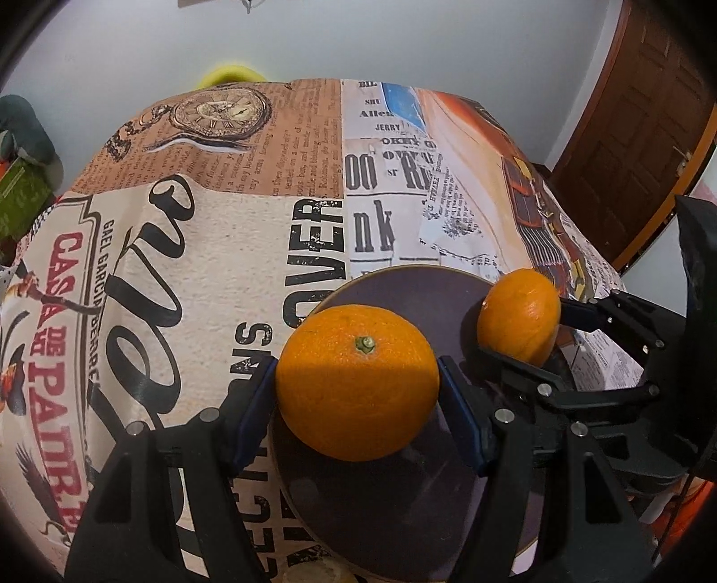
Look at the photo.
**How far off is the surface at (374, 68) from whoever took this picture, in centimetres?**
86.8 cm.

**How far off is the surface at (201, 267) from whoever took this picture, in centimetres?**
17.0 cm.

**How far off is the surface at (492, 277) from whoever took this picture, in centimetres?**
19.8 cm.

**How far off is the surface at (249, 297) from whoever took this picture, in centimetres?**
16.7 cm.

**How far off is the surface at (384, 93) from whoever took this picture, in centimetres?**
33.1 cm.

